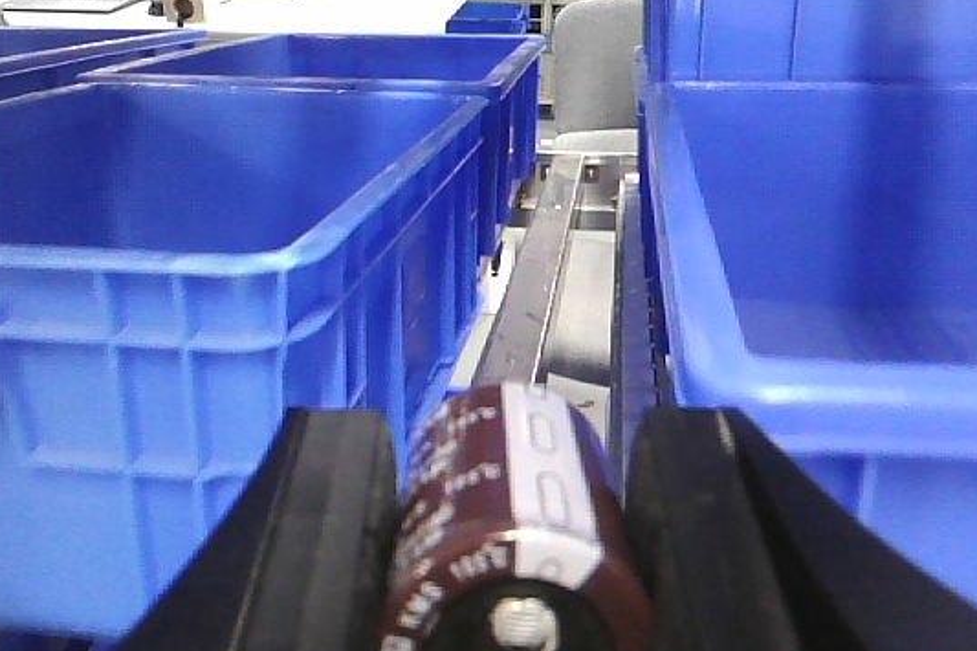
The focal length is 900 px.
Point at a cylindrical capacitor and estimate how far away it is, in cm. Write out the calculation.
Location: (517, 596)
Edges: (398, 540), (625, 540)
Apparent span = 625 - 398 = 227 px
True span ~ 2.5 cm
Depth = focal length * true span / apparent span = 900 * 2.5 / 227 = 9.9 cm
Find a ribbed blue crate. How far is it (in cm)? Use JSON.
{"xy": [167, 264], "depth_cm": 28.7}
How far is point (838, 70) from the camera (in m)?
0.629
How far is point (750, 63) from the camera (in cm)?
63.5
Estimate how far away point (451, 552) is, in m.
0.092
